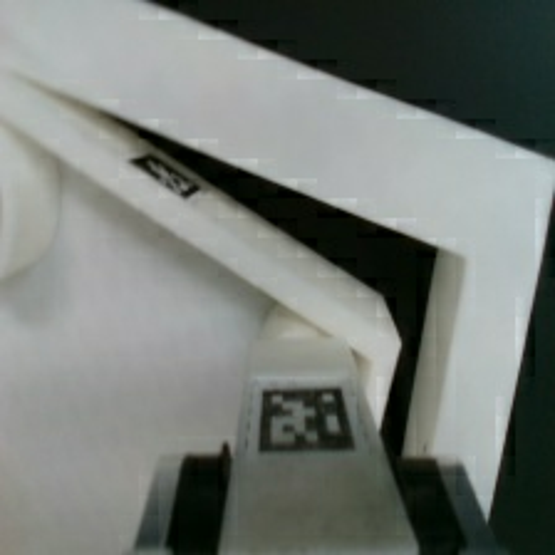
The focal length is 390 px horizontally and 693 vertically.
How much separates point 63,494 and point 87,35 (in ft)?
0.299

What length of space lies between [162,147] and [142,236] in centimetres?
2.0

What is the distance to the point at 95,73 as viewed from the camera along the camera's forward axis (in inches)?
4.69

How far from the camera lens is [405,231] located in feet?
0.370

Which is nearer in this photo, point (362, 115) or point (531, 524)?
point (362, 115)

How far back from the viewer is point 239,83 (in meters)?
0.114

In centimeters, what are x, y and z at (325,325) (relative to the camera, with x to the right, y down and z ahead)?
(1.2, 0.8, 10.5)

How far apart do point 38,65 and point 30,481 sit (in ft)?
0.276

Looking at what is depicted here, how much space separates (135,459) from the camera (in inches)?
5.40

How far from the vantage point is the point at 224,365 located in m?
0.131

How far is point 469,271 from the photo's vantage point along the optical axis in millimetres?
112

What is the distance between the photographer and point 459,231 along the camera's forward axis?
0.363 ft

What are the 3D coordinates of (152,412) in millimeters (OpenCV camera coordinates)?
(-44, 27, 134)

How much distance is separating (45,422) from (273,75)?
106 mm

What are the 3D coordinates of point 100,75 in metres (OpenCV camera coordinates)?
(-0.055, -0.034, 0.119)

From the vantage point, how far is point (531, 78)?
0.129 meters

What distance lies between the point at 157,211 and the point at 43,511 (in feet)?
0.270

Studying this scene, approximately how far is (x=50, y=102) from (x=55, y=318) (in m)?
0.051

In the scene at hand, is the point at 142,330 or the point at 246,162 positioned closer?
the point at 246,162

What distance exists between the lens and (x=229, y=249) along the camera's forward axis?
11.8 centimetres

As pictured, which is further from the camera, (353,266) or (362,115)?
(353,266)
